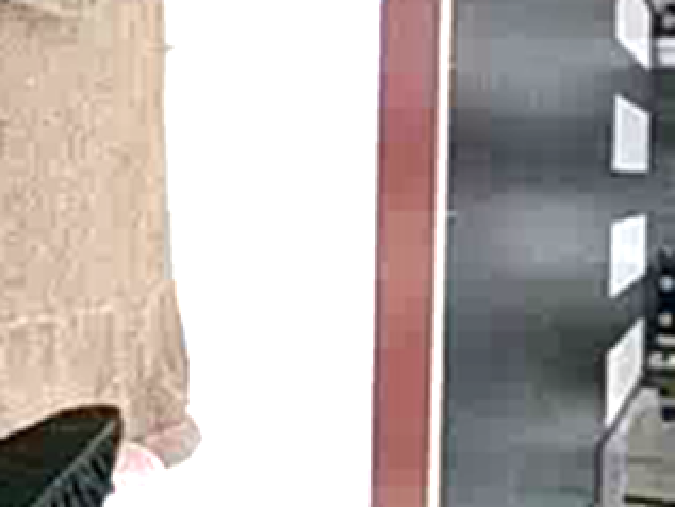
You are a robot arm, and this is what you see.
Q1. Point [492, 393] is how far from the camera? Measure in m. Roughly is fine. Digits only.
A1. 3.9

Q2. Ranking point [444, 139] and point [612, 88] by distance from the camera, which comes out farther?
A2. point [612, 88]

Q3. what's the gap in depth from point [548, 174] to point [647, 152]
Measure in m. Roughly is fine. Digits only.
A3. 3.2

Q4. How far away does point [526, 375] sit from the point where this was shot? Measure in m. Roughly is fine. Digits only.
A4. 4.4

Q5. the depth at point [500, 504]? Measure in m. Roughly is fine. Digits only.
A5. 4.1

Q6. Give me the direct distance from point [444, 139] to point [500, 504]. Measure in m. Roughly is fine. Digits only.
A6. 1.8

